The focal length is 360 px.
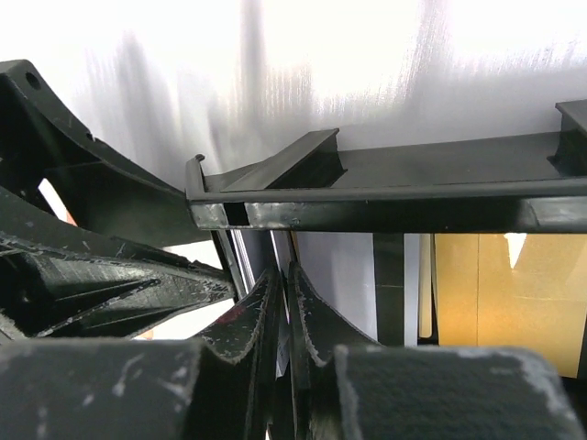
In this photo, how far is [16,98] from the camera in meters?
0.145

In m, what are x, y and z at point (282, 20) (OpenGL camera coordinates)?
(-0.005, 0.083, -0.145)

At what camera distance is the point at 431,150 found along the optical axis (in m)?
0.134

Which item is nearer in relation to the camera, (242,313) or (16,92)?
(242,313)

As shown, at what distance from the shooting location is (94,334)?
15.8 centimetres

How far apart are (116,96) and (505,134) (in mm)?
193

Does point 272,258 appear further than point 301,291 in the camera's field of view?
Yes

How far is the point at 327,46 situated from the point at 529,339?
5.86 inches

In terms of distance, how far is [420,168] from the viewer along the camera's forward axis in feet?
0.382

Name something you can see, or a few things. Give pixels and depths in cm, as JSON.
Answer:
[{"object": "light blue card", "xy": [345, 284], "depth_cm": 18.5}]

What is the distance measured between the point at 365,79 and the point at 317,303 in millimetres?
93

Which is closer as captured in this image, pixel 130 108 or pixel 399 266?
pixel 399 266

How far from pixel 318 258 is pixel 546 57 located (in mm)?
121

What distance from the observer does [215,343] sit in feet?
0.239

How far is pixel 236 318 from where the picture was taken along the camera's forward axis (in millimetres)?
89

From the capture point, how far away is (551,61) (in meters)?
0.117

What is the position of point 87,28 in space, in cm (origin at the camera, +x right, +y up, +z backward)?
(-10.7, 10.1, -18.5)

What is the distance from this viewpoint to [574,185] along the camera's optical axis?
0.226 feet
